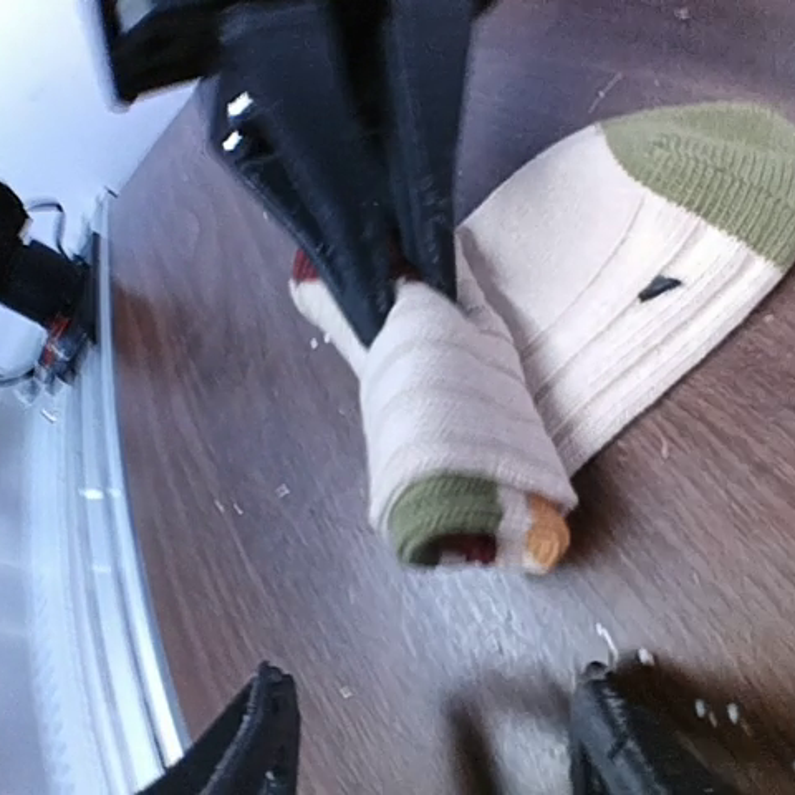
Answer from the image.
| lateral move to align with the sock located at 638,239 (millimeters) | right by 43 |
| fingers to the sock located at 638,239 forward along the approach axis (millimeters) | 51 |
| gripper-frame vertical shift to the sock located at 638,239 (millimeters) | up by 73 |
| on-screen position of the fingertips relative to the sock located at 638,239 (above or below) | below |
